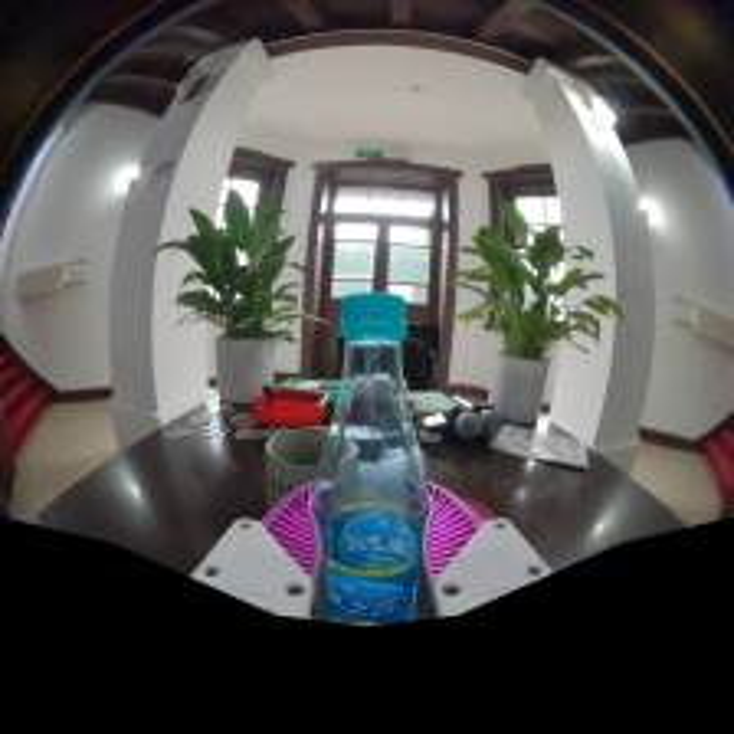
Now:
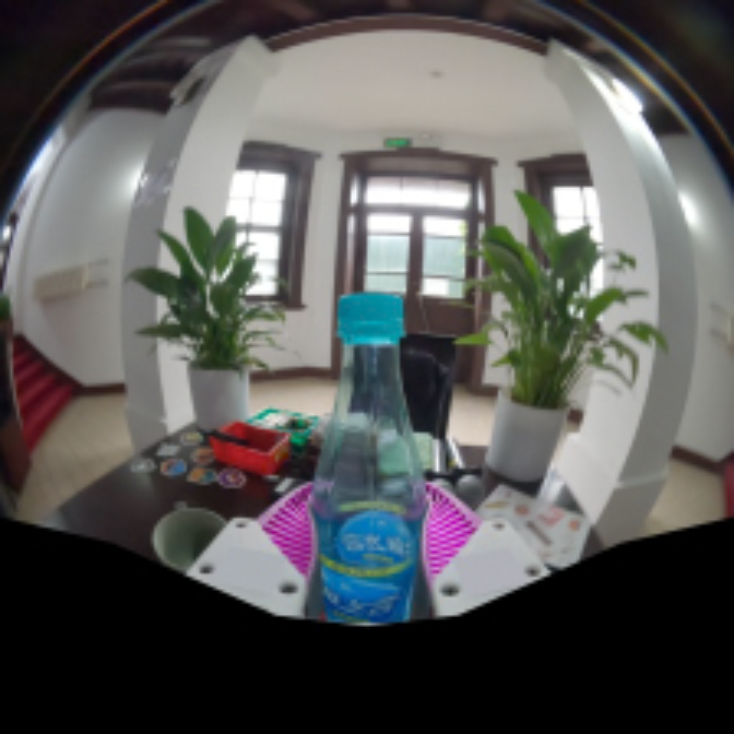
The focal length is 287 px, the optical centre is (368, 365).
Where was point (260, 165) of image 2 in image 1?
[236, 171]
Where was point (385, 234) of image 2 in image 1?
[351, 242]
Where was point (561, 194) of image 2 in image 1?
[524, 203]
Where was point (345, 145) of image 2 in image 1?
[318, 155]
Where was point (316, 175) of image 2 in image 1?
[288, 183]
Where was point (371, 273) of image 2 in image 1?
[338, 280]
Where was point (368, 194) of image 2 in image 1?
[337, 204]
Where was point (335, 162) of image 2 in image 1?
[308, 171]
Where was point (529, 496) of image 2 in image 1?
[529, 429]
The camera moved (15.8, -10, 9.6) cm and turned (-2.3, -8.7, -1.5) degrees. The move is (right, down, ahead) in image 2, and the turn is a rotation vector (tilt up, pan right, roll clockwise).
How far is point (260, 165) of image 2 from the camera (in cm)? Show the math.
In image 1: (236, 171)
Lens distortion: too large to triangulate
Estimated depth ≈ 279.6 cm
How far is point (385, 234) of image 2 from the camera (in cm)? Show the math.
In image 1: (351, 242)
Lens distortion: too large to triangulate
Estimated depth ≈ 344.0 cm
